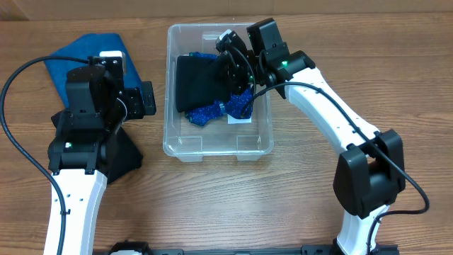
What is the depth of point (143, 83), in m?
0.626
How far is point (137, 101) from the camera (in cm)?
61.6
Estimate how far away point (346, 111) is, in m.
0.510
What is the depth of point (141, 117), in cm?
63.3
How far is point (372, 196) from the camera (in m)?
0.487
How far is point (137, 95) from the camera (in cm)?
61.0
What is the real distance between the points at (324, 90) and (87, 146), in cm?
38.2
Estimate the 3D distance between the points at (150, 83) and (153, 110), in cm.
5.5
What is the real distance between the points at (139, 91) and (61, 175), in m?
0.222
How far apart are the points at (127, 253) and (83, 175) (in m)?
0.286
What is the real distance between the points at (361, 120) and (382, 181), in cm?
9.8
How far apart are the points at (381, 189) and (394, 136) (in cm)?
8.5
